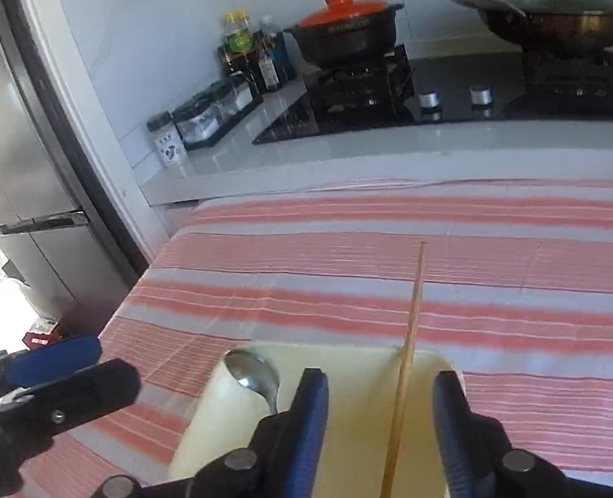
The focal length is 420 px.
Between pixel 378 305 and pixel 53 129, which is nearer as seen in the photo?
pixel 378 305

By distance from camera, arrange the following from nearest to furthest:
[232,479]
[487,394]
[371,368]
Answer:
[232,479], [371,368], [487,394]

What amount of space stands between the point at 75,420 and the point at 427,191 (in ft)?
1.724

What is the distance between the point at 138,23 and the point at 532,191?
33.76 inches

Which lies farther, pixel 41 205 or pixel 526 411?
pixel 41 205

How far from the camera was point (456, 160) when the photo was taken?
54.2cm

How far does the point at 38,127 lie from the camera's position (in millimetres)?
745

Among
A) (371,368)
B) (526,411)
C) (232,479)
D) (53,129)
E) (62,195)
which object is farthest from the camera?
(62,195)

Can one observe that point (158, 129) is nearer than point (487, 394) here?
No

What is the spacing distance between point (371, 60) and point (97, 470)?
82.1 cm

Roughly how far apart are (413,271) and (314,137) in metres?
0.357

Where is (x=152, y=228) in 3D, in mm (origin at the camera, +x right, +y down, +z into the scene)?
(-339, -47, 867)

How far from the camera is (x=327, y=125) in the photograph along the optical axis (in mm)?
737

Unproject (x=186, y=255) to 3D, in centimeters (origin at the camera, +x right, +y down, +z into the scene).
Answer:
(-19.2, 0.9, 64.3)

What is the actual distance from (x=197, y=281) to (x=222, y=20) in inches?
32.47

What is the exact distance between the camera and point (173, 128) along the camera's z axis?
0.815m

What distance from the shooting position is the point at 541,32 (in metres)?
0.526

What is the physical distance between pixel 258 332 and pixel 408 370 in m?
0.263

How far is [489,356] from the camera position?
13.25 inches

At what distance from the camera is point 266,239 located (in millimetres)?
600

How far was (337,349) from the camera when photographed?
252 millimetres

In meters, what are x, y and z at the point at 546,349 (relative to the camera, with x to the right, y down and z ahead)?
(0.211, 0.089, 0.317)

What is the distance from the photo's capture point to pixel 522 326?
0.346m
